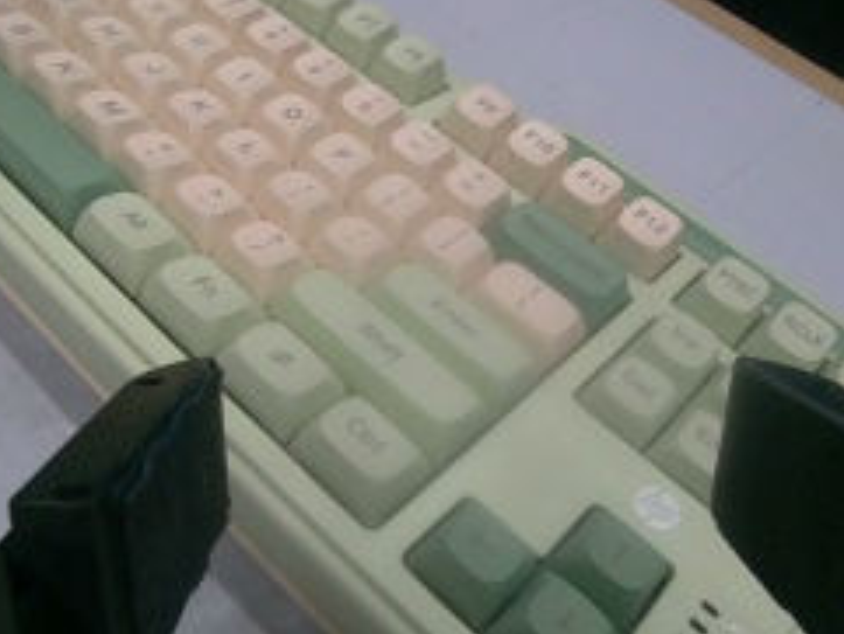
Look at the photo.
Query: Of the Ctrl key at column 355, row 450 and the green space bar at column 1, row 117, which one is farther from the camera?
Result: The green space bar
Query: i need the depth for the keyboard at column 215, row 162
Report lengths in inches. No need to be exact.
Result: 7 in
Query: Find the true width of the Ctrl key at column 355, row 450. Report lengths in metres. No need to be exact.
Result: 0.02 m
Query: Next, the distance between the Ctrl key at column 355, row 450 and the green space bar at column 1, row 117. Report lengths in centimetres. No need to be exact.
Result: 12 cm
